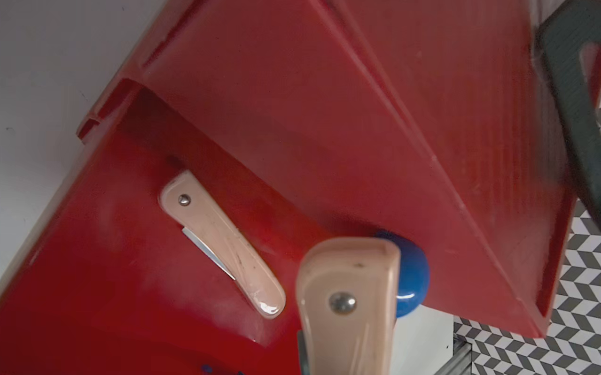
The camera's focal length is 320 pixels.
(1) What distance is point 401,153 from the camera at (millimetres)?
Solution: approximately 71 mm
(2) ok so point 352,308 and point 504,106, which one is further away from the camera in this shot
Solution: point 504,106
(3) Report the depth value at point 477,156. Measure in millimetres.
Solution: approximately 83 mm
